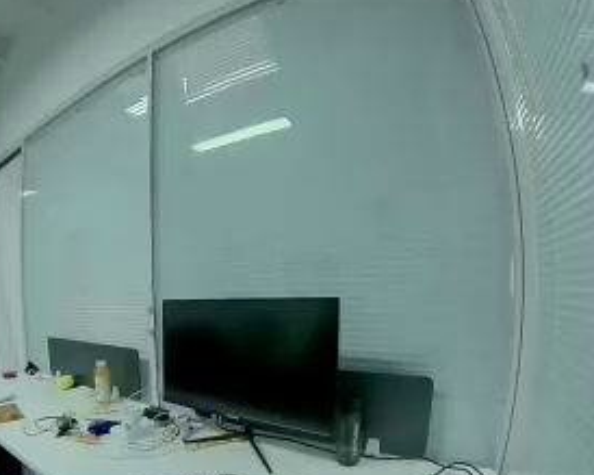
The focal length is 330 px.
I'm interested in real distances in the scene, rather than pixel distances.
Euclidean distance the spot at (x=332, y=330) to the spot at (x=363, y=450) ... 40.2 centimetres
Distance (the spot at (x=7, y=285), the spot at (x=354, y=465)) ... 255.3 centimetres
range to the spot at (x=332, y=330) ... 79.2 centimetres
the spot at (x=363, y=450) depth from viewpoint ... 84.1 centimetres
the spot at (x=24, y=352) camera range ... 160.7 centimetres
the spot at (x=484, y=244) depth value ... 89.1 centimetres
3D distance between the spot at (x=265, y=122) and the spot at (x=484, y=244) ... 79.2 centimetres
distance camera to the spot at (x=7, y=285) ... 182.0 centimetres
